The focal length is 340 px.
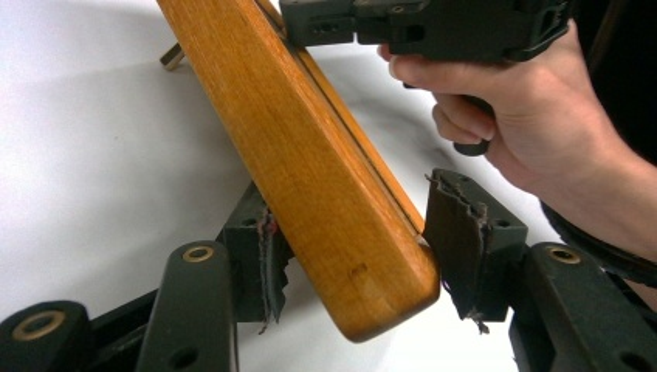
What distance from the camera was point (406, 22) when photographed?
0.147 meters

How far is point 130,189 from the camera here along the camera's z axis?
0.433ft

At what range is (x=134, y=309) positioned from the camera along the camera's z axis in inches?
2.61

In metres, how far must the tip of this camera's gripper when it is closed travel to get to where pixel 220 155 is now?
0.081

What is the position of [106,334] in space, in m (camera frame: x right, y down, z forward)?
(-0.042, 0.028, 0.063)

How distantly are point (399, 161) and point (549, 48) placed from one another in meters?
0.103

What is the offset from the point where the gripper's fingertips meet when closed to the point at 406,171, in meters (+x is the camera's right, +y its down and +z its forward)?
(0.043, -0.012, 0.115)

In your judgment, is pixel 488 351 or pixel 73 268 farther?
pixel 488 351

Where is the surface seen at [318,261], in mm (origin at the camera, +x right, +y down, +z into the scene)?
(-2, 18, 81)

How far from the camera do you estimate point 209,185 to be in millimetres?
150

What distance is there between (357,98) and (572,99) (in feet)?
0.430

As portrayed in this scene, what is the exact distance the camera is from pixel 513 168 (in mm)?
203

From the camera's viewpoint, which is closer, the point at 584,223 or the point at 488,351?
the point at 488,351

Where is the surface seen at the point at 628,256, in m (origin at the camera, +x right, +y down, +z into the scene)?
(0.179, 0.042, 0.199)

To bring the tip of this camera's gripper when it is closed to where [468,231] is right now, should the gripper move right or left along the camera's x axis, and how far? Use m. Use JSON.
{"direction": "right", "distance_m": 0.023}

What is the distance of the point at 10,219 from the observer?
0.108 m

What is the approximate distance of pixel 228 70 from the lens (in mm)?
95

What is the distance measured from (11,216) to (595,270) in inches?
6.36

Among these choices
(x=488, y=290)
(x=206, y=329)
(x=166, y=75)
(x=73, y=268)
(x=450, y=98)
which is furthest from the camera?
(x=450, y=98)

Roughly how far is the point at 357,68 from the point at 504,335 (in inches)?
8.23

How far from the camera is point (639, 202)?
6.87 inches

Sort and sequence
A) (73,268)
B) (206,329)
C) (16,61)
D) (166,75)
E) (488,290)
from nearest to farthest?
1. (206,329)
2. (488,290)
3. (73,268)
4. (16,61)
5. (166,75)

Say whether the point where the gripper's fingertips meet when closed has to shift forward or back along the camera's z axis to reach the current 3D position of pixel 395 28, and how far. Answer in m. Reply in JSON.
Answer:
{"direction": "forward", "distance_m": 0.039}

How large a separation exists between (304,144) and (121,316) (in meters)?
0.054

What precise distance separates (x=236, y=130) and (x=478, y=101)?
15.7 cm

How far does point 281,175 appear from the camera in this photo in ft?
0.283

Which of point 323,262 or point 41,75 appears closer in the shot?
point 323,262
